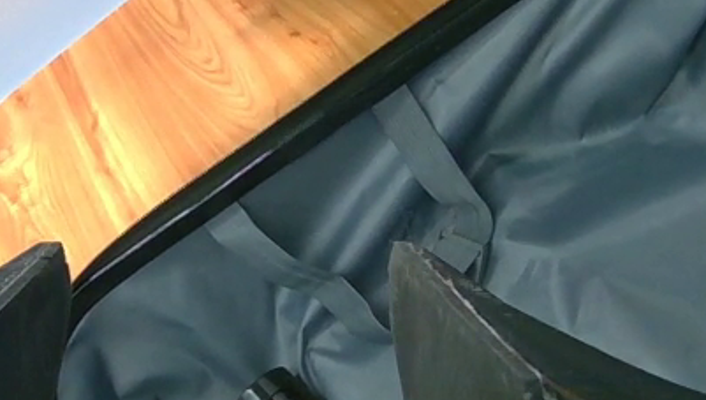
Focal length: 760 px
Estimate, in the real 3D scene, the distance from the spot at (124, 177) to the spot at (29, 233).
About 9.6 centimeters apart.
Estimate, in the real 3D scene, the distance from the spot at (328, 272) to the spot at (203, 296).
About 7.3 centimeters apart.
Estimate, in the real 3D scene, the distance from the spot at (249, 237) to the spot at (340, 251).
About 5.4 centimeters apart.
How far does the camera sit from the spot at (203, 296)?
42.9 centimeters from the camera.
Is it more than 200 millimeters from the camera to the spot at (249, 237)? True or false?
true
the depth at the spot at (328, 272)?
It's 42.5 centimeters away.
